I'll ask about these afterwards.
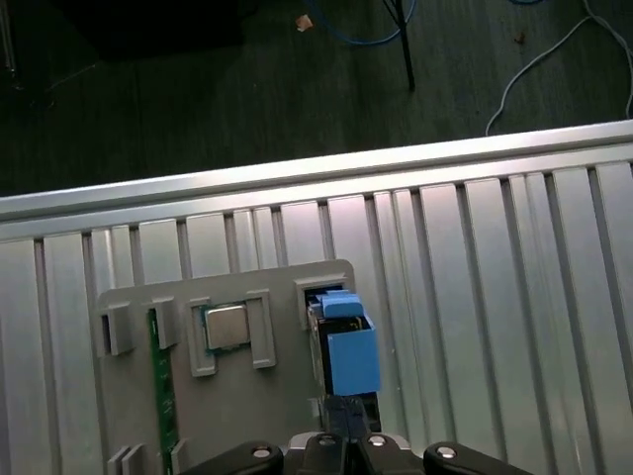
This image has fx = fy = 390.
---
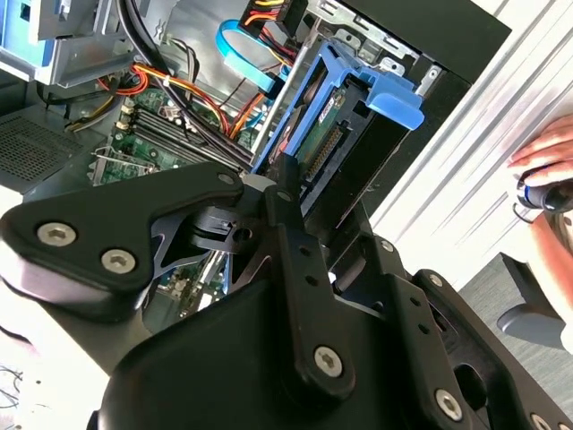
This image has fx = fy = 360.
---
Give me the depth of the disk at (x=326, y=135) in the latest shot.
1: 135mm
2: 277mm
1: 135mm

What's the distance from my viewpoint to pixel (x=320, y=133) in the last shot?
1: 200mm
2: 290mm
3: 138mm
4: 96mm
3: 138mm

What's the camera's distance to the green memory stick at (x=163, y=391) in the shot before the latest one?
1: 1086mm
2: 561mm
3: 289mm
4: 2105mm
3: 289mm

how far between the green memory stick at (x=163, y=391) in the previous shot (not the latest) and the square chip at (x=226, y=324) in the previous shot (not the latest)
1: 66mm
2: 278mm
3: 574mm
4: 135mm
1: 66mm

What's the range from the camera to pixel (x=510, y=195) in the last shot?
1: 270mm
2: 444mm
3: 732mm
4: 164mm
2: 444mm

